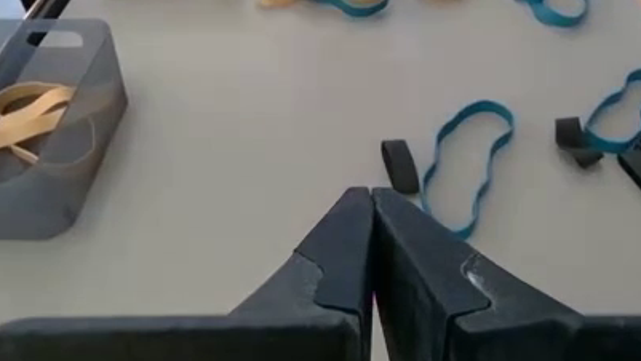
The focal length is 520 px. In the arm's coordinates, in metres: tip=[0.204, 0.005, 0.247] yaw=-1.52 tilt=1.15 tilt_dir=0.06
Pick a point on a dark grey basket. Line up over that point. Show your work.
Dark grey basket: at (13, 200)
Spot straight below the gripper: below the picture
Gap right in the picture: about -0.234 m
Gap up in the picture: about 0.159 m
Picture right, in the arm's axes = (cos(yaw), sin(yaw)) = (cos(-1.52), sin(-1.52)) = (0.051, -0.999)
Picture up, in the arm's axes = (-sin(yaw), cos(yaw)) = (0.999, 0.051)
Move = gap right * picture right + gap up * picture up = -0.234 * (0.051, -0.999) + 0.159 * (0.999, 0.051) = (0.147, 0.242) m
Target = tip + move = (0.204, 0.005) + (0.147, 0.242) = (0.351, 0.247) m
Length of the move = sqrt(0.147^2 + 0.242^2) = 0.283 m
Lined up already (within 0.02 m)? 0.283 >= 0.02, so no
